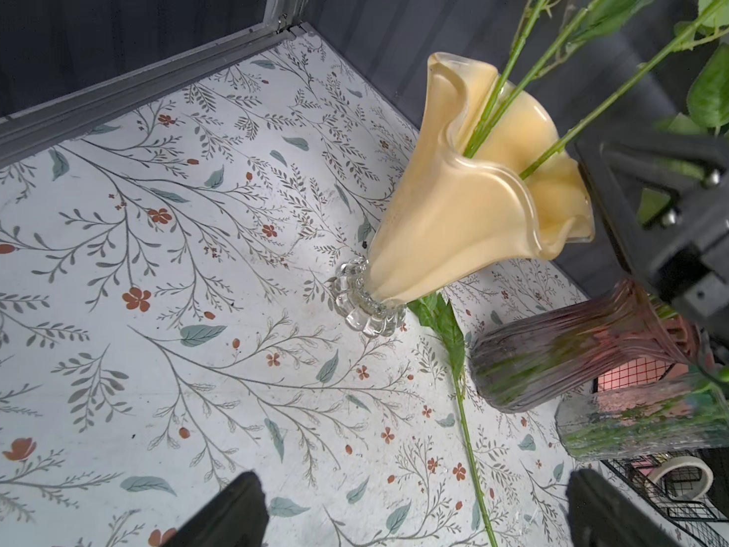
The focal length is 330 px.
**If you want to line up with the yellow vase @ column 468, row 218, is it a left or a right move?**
I'd say right.

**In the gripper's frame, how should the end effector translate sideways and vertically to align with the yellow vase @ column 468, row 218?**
Move the gripper 3.4 cm right and 3.5 cm up.

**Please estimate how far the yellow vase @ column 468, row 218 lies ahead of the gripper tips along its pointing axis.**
Approx. 14.4 cm.

